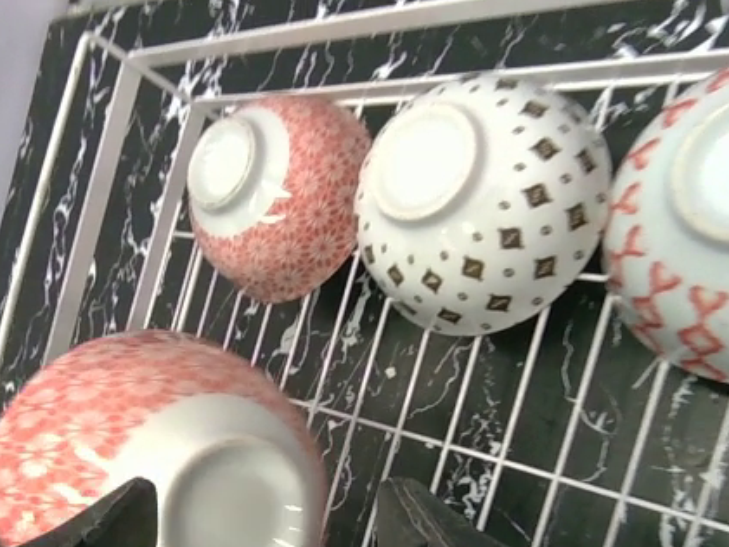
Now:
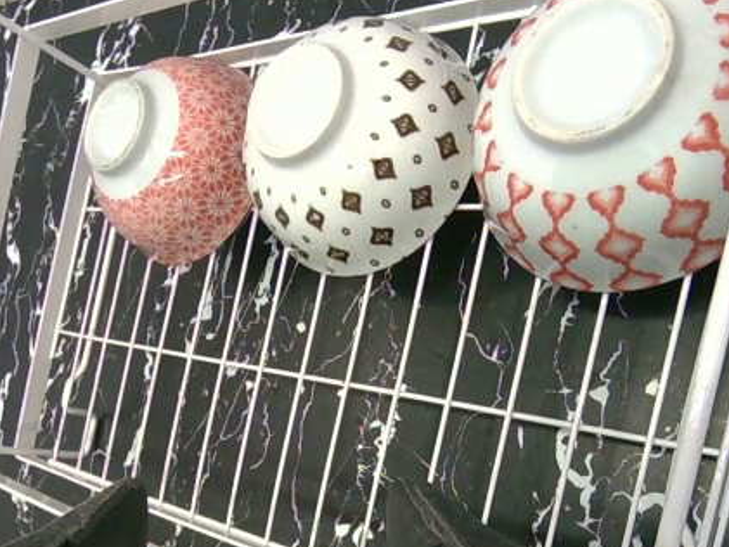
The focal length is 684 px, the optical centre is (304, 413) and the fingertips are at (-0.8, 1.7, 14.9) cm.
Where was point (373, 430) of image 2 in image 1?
[462, 486]
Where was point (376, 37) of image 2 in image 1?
[511, 100]
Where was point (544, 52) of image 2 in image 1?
[709, 144]
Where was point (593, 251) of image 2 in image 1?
out of view
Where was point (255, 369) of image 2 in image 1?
[347, 418]
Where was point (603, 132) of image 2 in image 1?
out of view
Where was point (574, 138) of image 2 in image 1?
out of view
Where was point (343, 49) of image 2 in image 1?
[477, 112]
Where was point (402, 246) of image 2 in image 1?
[517, 313]
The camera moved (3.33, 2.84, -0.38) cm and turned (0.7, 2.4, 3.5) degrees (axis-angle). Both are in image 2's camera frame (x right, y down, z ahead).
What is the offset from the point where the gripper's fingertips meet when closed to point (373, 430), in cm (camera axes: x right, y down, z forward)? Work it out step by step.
Match in image 1: (462, 486)
Lens distortion: small
Without the rotation = (462, 486) rotated by (-0.7, -2.4, -3.5) degrees = (437, 485)
Parallax in x = 437 - 373 = 64 px
Pixels from centre = 437 - 304 = 133 px
Depth = (focal length * move right - pixels from centre * move ahead) / parallax = (684 * 3.33 - 133 * (-0.38)) / 64 = (2277.72 - (-50.54)) / 64 = 2328.26 / 64 = 36.4 cm
Right of the camera = (x - centre x) * depth / focal length = (373 - 304) * 36.4 / 684 = 3.7 cm
Down from the camera = (y - centre y) * depth / focal length = (430 - 413) * 36.4 / 684 = 0.9 cm
From the fingertips = (right, down, depth) - fingertips = (3.7, 0.9, 36.4) - (-0.8, 1.7, 14.9) = (4.5, -0.8, 21.5) cm
If I closed now, would that point be between the fingertips? no
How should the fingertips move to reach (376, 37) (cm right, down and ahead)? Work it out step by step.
Match in image 1: (511, 100)
Lens distortion: small
Without the rotation = (511, 100) rotated by (-0.7, -2.4, -3.5) degrees = (460, 102)
Parallax in x = 460 - 376 = 84 px
Pixels from centre = 460 - 304 = 156 px
Depth = (focal length * move right - pixels from centre * move ahead) / parallax = (684 * 3.33 - 156 * (-0.38)) / 84 = (2277.72 - (-59.28)) / 84 = 2337 / 84 = 27.8 cm
Right of the camera ~ 3.0 cm
Down from the camera ~ -15.4 cm
From the fingertips = (right, down, depth) - fingertips = (3.0, -15.4, 27.8) - (-0.8, 1.7, 14.9) = (3.8, -17.1, 12.9) cm
If I closed now, would that point be between the fingertips? no
